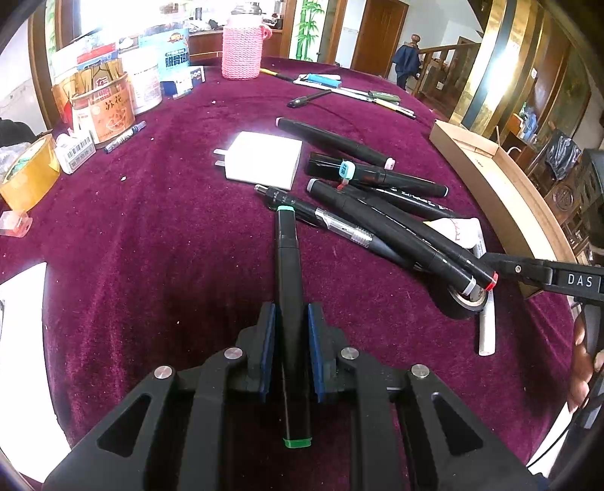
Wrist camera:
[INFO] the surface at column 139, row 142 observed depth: 8.3 in
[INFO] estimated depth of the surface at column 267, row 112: 10.7 in
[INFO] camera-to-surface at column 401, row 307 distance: 5.4 in
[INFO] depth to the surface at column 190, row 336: 4.4 in
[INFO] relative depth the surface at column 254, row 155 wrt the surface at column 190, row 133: -2.2 in
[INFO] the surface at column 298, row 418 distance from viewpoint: 3.3 in
